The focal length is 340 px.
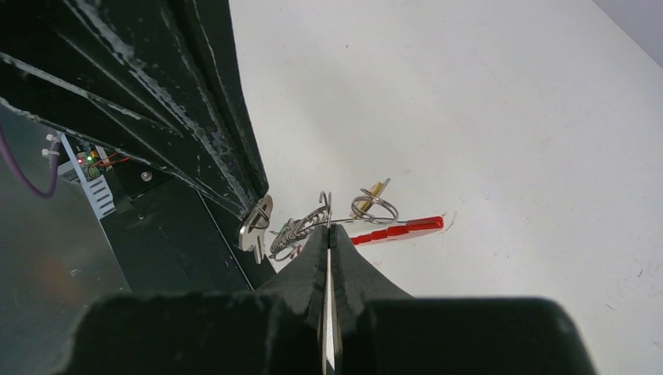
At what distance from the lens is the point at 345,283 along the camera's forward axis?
0.082 meters

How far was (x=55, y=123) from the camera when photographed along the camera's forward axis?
0.098 meters

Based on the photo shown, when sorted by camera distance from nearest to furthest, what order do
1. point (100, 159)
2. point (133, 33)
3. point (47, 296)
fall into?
point (133, 33), point (47, 296), point (100, 159)

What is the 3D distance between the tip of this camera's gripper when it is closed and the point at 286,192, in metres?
0.325

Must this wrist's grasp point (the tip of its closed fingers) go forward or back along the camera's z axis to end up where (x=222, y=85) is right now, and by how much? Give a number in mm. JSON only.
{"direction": "back", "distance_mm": 56}

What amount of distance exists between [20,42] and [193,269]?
39.3 cm

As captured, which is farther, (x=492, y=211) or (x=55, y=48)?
(x=492, y=211)

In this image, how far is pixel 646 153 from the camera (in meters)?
0.511

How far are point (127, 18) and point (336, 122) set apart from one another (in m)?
0.443

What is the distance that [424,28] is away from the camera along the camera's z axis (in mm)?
560

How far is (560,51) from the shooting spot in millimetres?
559

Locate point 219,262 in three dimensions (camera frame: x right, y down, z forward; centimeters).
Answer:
(-14.7, 9.4, 43.9)

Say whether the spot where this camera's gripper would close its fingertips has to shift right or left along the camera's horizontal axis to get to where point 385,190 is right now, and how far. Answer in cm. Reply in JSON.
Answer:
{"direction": "right", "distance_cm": 7.6}

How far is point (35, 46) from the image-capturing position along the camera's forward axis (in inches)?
3.24

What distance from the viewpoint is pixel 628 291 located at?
44.9 cm

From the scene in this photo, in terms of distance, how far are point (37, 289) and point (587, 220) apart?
0.740 m

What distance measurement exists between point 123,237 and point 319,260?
0.436 m

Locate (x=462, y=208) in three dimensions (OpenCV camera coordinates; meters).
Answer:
(0.183, 0.026, 0.473)

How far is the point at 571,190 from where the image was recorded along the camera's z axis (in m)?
0.489

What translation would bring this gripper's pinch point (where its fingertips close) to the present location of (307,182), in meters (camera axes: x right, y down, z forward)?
(-0.033, -0.029, 0.324)

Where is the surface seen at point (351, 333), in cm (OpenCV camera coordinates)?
(0.3, 2.0, 4.6)

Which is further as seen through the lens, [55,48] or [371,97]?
[371,97]

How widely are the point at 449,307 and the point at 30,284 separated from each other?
1.844 feet

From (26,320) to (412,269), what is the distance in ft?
1.590

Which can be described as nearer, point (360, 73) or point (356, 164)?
point (356, 164)

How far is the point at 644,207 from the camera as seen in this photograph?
19.11 inches

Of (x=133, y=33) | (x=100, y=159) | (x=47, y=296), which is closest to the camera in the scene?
(x=133, y=33)
